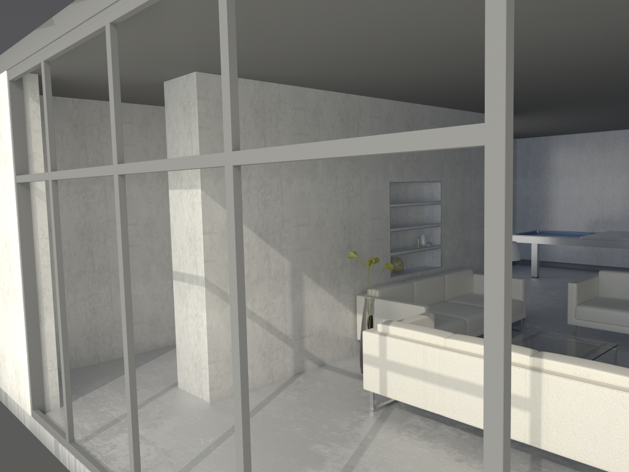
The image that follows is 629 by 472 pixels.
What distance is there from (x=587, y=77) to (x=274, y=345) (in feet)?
11.3

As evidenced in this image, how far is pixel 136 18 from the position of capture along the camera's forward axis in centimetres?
274

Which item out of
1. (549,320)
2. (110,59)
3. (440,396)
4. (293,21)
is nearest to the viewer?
(110,59)

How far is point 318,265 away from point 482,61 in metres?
2.18

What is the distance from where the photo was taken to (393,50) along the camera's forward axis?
11.5ft

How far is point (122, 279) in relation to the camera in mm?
2678

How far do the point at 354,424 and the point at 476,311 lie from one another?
218cm

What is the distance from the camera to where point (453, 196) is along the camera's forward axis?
638 centimetres

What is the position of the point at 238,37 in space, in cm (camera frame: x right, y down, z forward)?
(-44, -113, 311)

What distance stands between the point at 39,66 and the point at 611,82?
4.59m

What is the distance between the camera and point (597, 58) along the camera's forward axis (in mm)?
3875

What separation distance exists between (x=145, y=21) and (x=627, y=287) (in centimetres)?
537

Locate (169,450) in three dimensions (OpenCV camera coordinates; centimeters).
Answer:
(-92, 136, 345)

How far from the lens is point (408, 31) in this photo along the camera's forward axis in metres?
3.07

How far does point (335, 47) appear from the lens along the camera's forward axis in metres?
3.39

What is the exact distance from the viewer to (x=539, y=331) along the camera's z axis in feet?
17.4

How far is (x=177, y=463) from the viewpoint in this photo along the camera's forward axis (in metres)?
3.28

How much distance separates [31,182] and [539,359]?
3606 millimetres

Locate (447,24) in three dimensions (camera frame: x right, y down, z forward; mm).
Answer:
(722, -1148, 2956)

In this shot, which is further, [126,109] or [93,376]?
[126,109]

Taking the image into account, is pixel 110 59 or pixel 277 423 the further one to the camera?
pixel 277 423

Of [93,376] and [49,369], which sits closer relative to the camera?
[49,369]

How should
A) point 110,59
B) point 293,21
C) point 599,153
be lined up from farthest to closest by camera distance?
1. point 599,153
2. point 293,21
3. point 110,59
